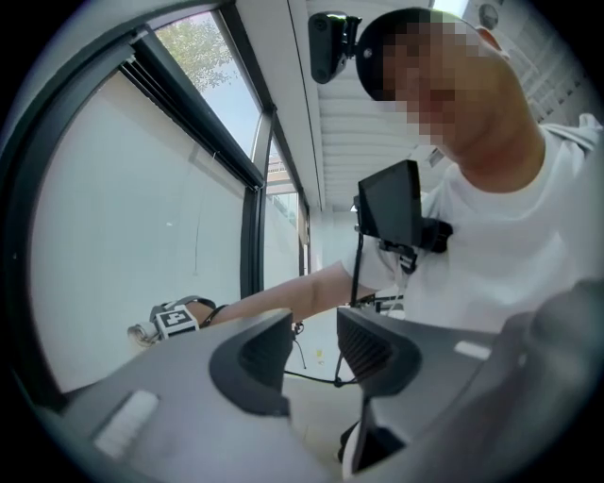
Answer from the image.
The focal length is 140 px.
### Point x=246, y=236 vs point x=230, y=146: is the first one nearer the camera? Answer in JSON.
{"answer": false}

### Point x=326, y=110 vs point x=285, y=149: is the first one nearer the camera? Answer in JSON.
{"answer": true}

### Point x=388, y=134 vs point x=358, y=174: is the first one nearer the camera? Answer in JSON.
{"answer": true}

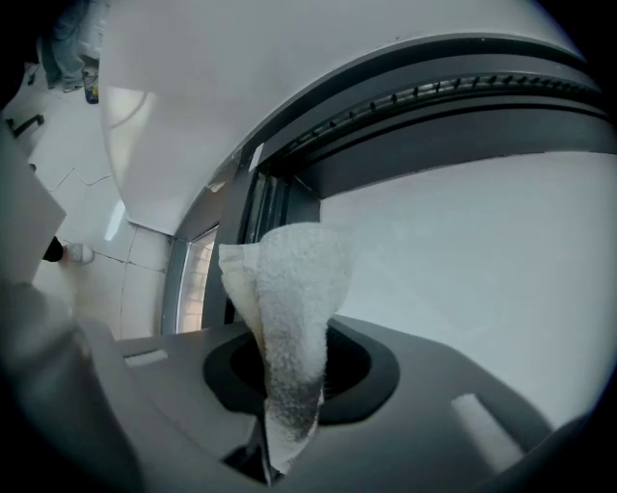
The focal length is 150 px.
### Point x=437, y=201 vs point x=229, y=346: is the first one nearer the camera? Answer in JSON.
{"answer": false}

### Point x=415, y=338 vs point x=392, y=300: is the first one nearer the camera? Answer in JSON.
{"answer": true}

